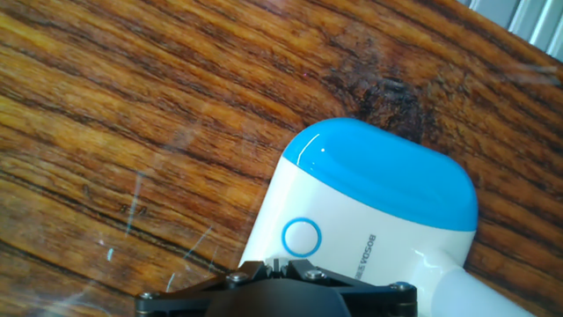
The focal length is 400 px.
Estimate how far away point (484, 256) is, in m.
0.326
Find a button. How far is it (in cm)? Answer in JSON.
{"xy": [302, 232], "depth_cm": 26.0}
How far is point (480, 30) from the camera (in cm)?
30.4
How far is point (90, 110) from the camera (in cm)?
25.7
